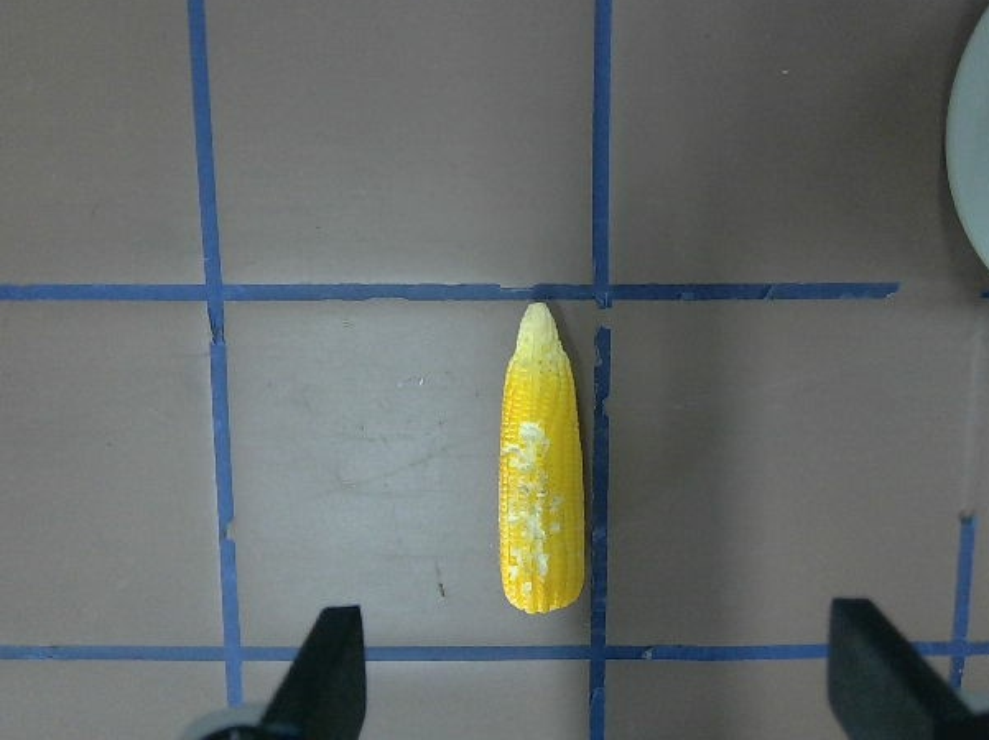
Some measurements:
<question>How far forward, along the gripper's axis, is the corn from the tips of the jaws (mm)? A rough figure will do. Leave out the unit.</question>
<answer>278</answer>
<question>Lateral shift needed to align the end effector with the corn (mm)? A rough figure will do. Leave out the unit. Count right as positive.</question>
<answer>-10</answer>
